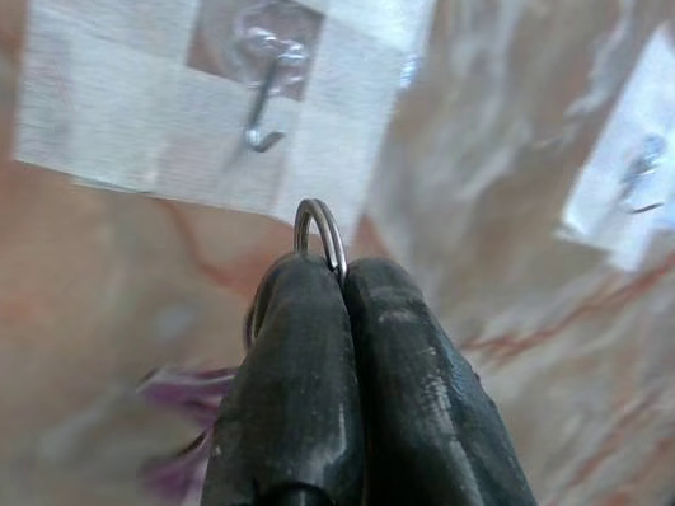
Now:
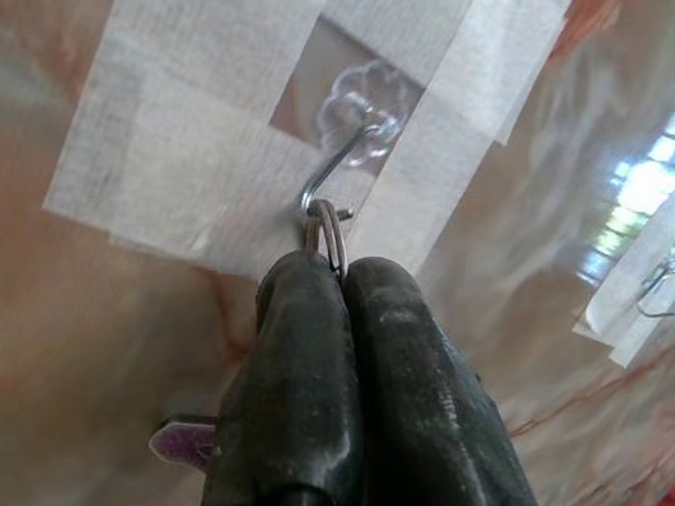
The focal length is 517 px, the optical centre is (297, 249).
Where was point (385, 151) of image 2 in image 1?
[302, 77]
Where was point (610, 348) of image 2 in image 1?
[608, 252]
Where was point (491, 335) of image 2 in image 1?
[463, 244]
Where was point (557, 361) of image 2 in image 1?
[547, 268]
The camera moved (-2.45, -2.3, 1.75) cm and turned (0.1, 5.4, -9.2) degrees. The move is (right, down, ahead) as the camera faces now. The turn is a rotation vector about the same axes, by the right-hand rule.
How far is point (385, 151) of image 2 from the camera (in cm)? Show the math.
In image 1: (302, 77)
Lens distortion: small
Corrected for the turn = (302, 77) rotated by (-0.1, -5.4, 9.2) degrees = (281, 77)
Disparity in x = 281 - 385 = -104 px
Pixels from centre = 281 - 297 = -16 px
Depth = (focal length * move right - pixels from centre * move ahead) / disparity = (517 * (-2.45) - (-16) * 1.75) / (-104) = (-1266.65 - (-28)) / (-104) = -1238.65 / (-104) = 11.9 cm
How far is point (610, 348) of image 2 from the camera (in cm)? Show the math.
In image 1: (608, 252)
Lens distortion: small
Corrected for the turn = (608, 252) rotated by (-0.1, -5.4, 9.2) degrees = (541, 296)
Disparity in x = 541 - 610 = -69 px
Pixels from centre = 541 - 297 = 244 px
Depth = (focal length * move right - pixels from centre * move ahead) / disparity = (517 * (-2.45) - 244 * 1.75) / (-69) = (-1266.65 - 427) / (-69) = -1693.65 / (-69) = 24.5 cm
